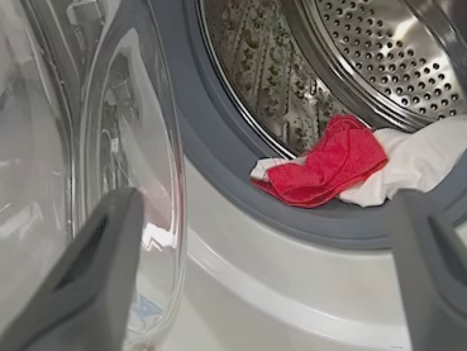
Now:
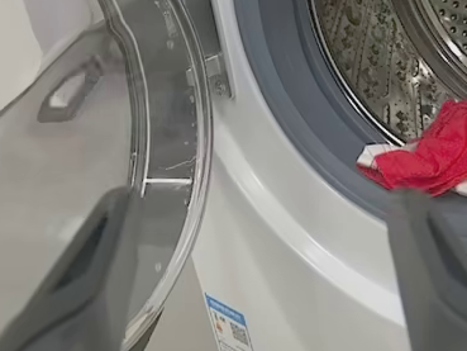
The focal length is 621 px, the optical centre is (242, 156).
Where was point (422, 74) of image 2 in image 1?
[319, 92]
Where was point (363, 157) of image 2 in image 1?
[256, 171]
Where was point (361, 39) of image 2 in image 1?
[260, 61]
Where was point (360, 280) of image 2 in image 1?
[259, 288]
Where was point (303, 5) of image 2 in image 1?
[196, 30]
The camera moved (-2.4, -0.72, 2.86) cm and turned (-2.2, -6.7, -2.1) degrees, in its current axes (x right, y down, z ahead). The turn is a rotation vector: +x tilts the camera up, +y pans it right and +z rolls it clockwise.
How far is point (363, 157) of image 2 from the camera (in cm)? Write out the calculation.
Same point in image 1: (256, 171)
Lens distortion: small
Corrected for the turn = (256, 171) rotated by (2.2, 6.7, 2.1) degrees = (329, 149)
Disparity in x = 329 - 363 = -34 px
Pixels from centre = 329 - 242 = 87 px
Depth = (focal length * move right - pixels from centre * move ahead) / disparity = (621 * (-2.4) - 87 * 2.86) / (-34) = (-1490.4 - 248.82) / (-34) = -1739.22 / (-34) = 51.2 cm
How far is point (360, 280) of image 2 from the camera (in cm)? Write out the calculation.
Same point in image 1: (259, 288)
Lens distortion: small
Corrected for the turn = (259, 288) rotated by (2.2, 6.7, 2.1) degrees = (327, 266)
Disparity in x = 327 - 360 = -33 px
Pixels from centre = 327 - 242 = 85 px
Depth = (focal length * move right - pixels from centre * move ahead) / disparity = (621 * (-2.4) - 85 * 2.86) / (-33) = (-1490.4 - 243.1) / (-33) = -1733.5 / (-33) = 52.5 cm
